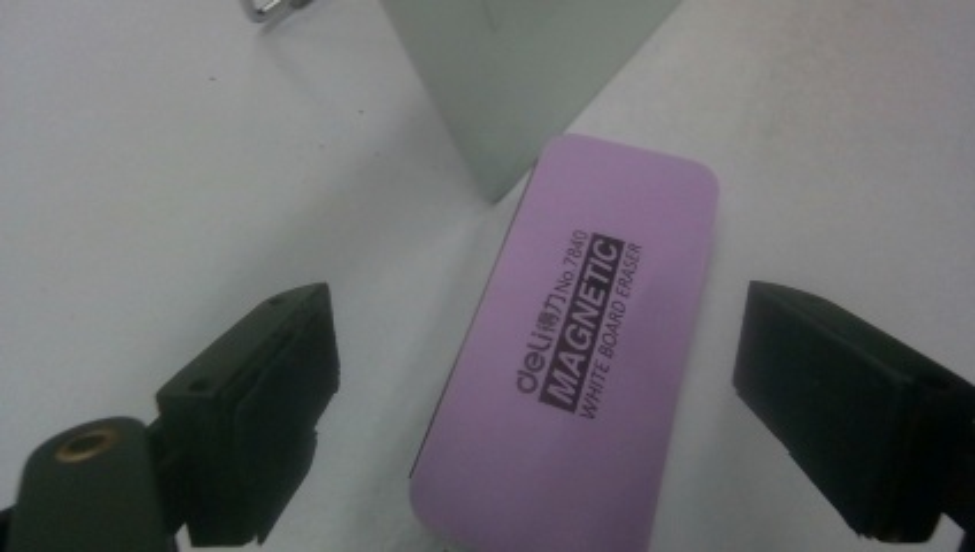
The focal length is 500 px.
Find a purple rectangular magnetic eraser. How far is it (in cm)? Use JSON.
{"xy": [539, 468], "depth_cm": 10.8}
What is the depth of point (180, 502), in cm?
6.3
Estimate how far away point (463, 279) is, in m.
0.158
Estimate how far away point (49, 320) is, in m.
0.160
